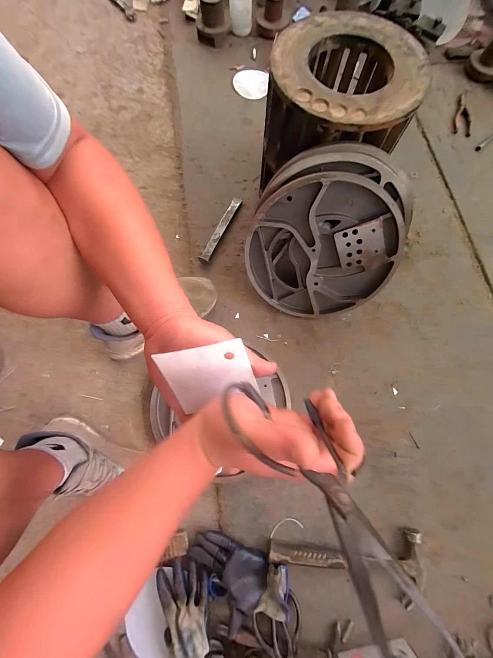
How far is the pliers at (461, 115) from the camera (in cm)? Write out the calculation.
Edge pixels: (461, 93), (457, 133)
Real size across the view ≈ 13.2 cm
Apparent size = sqrt((461 - 457)^2 + (133 - 93)^2) = 40 px
Focal length ≈ 260 px
Distance = focal length * real size / apparent size = 260 * 13.2 / 40 = 85.8 cm
